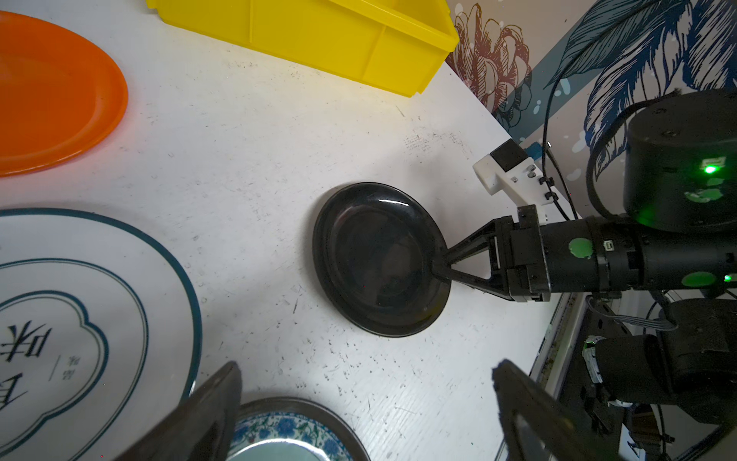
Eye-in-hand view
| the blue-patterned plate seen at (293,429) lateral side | left |
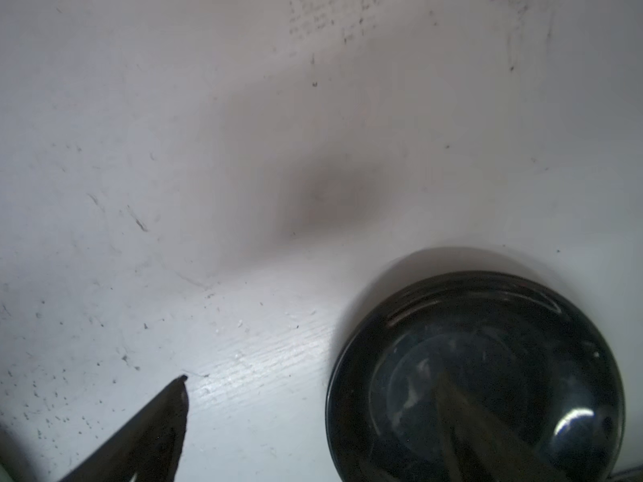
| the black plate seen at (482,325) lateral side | right |
